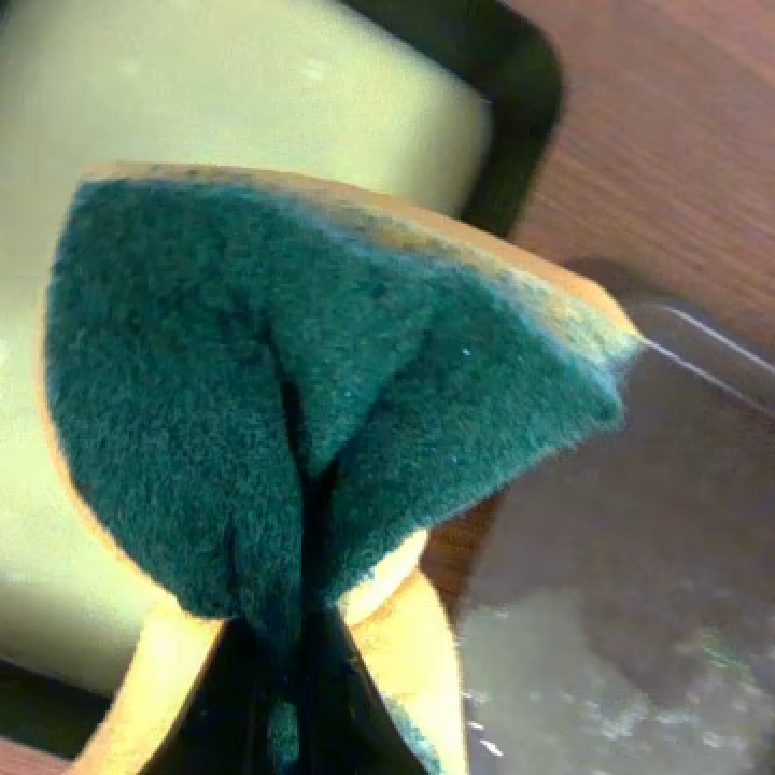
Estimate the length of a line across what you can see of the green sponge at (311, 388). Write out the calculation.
Real size ≈ 5.0 cm
Edge pixels: (211, 617), (377, 240)
Size in the image = √((377 - 211)² + (617 - 240)²) = 412 px
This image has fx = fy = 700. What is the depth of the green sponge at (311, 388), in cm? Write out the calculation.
Depth = focal length × real size / size in the image = 700 × 5.0 / 412 = 8.5 cm
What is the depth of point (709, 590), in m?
0.296
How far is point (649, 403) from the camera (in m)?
0.292
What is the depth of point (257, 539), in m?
0.083
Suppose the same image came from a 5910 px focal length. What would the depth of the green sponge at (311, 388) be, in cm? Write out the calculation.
Depth = focal length × real size / size in the image = 5910 × 5.0 / 412 = 71.7 cm
